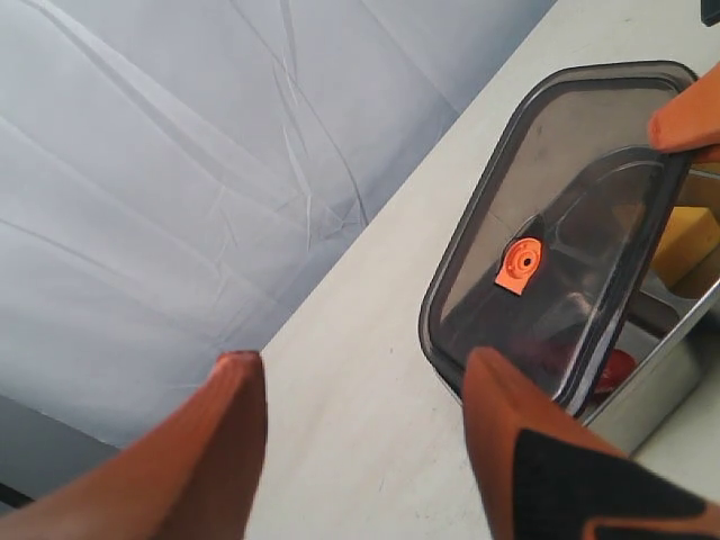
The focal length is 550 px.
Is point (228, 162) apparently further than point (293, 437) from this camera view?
Yes

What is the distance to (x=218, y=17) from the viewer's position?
66.5cm

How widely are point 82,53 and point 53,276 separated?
262mm

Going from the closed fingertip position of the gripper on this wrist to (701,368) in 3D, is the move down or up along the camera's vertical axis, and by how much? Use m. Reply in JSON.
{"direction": "down", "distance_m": 0.040}

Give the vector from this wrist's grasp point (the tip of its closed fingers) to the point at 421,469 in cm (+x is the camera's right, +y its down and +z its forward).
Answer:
(4.7, 14.3, 31.2)

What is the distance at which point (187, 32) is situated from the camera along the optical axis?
0.655 m

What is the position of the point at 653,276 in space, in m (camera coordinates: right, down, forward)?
(0.187, 0.020, 0.355)

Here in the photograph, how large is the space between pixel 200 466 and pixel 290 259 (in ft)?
2.380

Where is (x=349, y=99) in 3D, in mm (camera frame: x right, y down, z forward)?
(-13, -200, 765)

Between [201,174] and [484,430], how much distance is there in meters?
0.658

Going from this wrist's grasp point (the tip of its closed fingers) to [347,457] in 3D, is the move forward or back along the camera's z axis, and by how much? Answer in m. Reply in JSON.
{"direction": "forward", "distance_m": 0.380}

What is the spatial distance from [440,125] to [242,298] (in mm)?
390

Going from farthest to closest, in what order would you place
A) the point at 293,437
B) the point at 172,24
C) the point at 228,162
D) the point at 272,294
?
the point at 272,294, the point at 228,162, the point at 172,24, the point at 293,437

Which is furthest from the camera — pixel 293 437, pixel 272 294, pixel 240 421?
pixel 272 294

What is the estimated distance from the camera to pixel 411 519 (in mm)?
409

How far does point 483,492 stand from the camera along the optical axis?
107mm

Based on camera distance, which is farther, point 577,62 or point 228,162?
point 228,162

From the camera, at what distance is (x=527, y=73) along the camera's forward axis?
2.361 ft

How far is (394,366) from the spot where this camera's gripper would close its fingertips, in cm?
42.4

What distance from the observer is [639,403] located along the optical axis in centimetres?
30.0

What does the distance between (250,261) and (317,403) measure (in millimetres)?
261

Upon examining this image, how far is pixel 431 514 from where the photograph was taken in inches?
15.73

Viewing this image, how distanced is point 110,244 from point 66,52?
0.735ft

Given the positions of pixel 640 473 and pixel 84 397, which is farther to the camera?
pixel 84 397

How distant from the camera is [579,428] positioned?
8.5cm

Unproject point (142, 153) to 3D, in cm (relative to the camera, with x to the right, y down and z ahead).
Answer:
(-26.1, -10.9, 67.2)

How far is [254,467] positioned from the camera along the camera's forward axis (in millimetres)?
109
